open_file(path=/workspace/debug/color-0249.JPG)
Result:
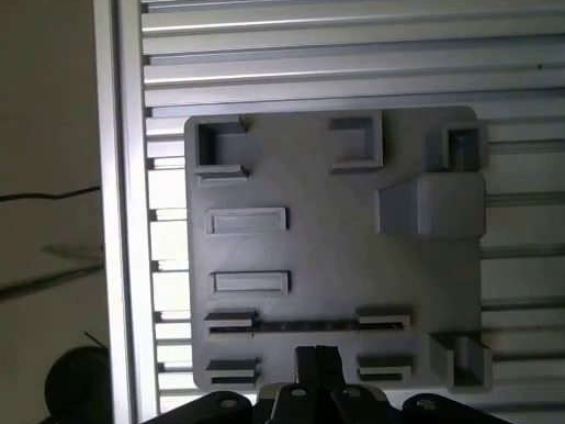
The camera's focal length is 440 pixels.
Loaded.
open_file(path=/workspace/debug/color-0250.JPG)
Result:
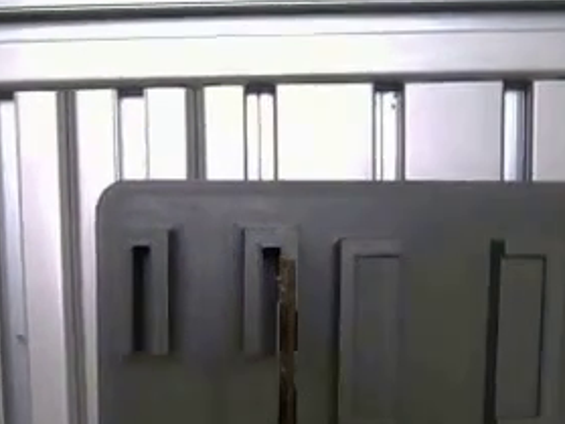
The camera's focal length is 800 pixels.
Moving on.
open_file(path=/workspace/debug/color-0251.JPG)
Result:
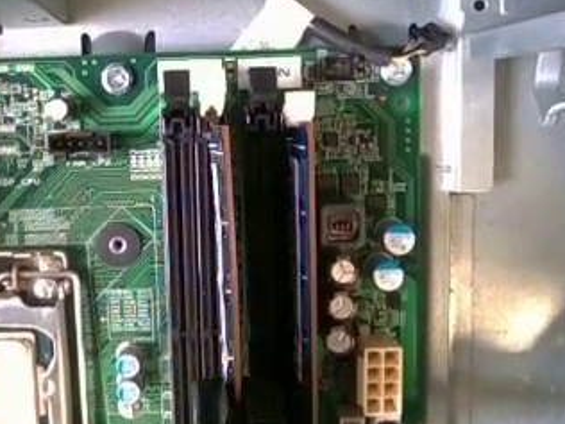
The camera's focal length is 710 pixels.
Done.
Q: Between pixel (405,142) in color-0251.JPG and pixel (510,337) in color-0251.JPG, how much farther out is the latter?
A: About 1.2 inches.
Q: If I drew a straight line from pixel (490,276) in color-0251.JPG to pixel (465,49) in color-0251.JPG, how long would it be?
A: About 2.7 inches.
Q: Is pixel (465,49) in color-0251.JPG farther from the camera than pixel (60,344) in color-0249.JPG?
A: No.
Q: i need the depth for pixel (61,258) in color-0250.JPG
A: About 9.7 inches.
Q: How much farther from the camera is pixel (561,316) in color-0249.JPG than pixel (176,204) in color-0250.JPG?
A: 3.3 inches.
